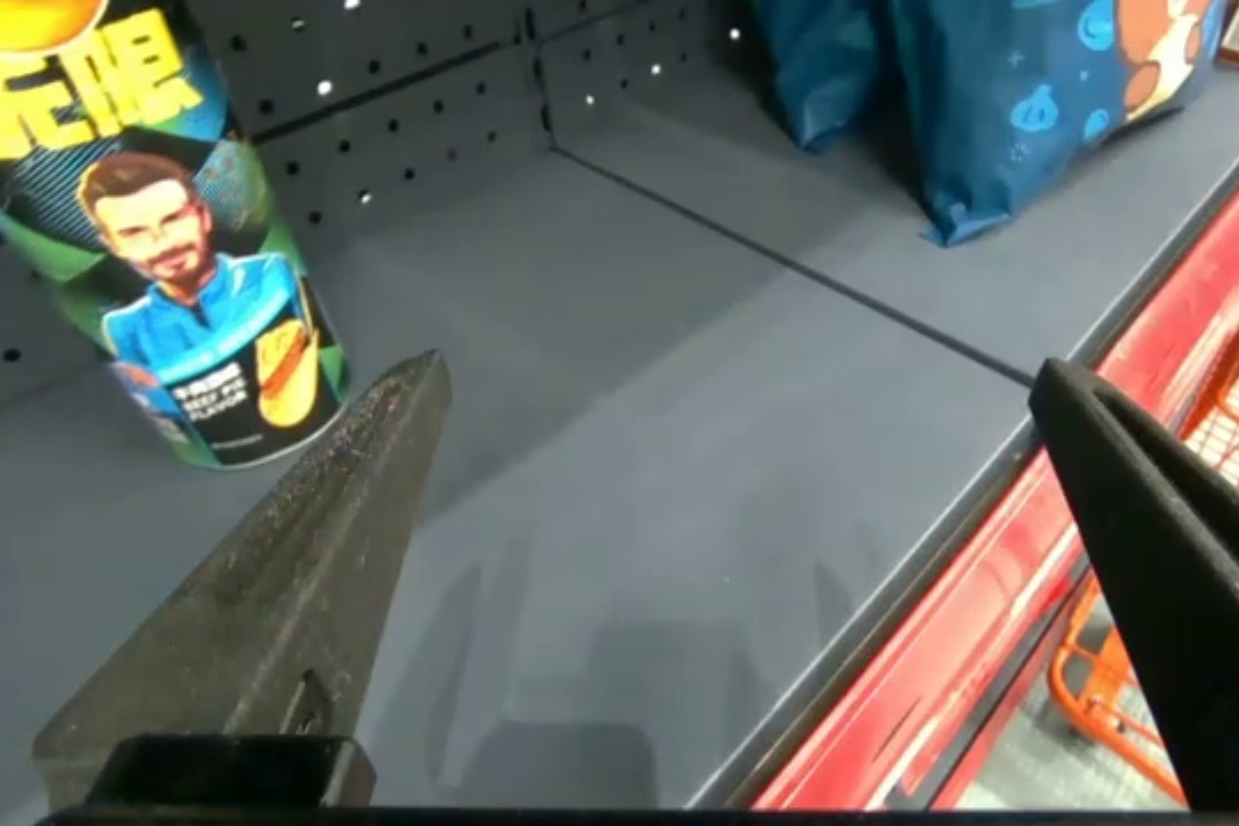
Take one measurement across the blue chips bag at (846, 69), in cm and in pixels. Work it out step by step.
Physical size ≈ 5.6 cm
Edges: (777, 75), (887, 66)
Apparent size = sqrt((887 - 777)^2 + (75 - 66)^2) = 110 px
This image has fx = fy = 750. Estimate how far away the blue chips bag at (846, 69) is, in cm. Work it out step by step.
Distance = focal length * physical size / apparent size = 750 * 5.6 / 110 = 38.2 cm
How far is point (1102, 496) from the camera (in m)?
0.103
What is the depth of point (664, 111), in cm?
44.2
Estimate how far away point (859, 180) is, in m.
0.374
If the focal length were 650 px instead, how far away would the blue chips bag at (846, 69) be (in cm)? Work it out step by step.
Distance = focal length * physical size / apparent size = 650 * 5.6 / 110 = 33.1 cm
